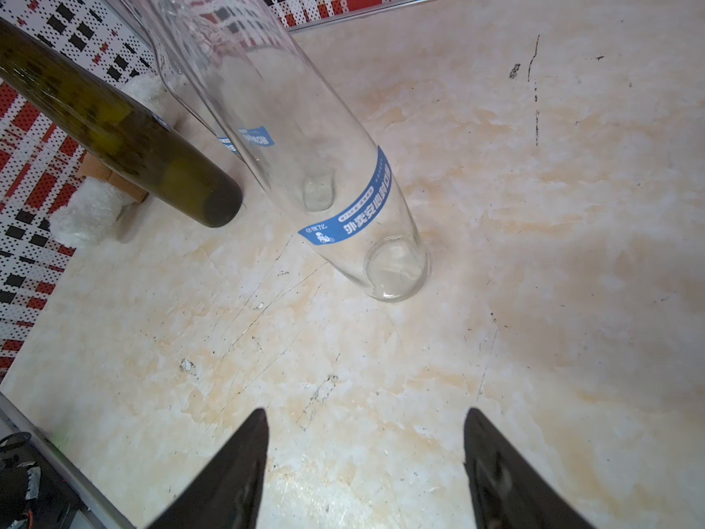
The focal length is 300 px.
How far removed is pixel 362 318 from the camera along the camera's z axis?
307 millimetres

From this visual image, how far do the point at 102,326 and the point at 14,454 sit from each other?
0.18 m

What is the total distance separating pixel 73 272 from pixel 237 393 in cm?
47.9

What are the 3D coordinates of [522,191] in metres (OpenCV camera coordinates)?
(0.166, -0.067, 0.283)

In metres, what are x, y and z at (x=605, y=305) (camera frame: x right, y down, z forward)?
(0.200, 0.030, 0.228)

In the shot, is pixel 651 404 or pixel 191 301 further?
pixel 191 301

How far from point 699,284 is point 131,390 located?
23.64 inches

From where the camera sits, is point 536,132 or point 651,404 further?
point 536,132

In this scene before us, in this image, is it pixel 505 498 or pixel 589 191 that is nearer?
pixel 505 498

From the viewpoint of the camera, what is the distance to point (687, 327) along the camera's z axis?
0.20 m

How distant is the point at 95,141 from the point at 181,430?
0.30 metres

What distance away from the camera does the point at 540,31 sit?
0.34m

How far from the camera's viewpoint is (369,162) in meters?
0.17

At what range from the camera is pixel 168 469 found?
1.117 ft

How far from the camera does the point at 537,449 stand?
21.7 cm

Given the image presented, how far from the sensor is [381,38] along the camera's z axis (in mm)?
443

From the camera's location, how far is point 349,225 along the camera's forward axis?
0.589 ft
